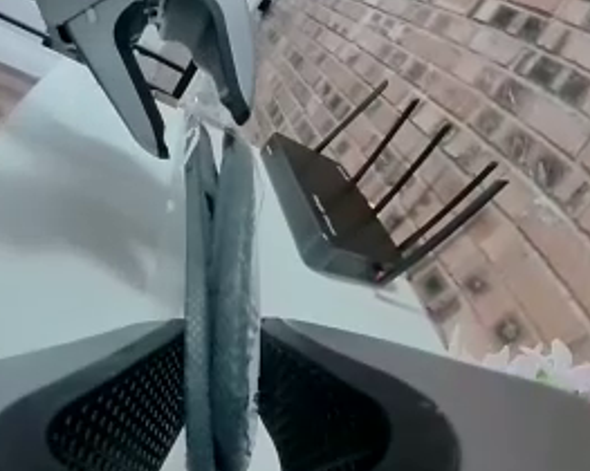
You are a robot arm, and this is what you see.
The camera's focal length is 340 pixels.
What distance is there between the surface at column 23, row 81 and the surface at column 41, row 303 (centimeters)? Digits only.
174.0

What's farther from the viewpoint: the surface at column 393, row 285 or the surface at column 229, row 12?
surface at column 393, row 285

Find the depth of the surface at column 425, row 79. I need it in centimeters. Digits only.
64.1

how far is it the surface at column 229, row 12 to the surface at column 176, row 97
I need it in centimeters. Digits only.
177.0

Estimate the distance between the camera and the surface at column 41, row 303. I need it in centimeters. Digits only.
18.2

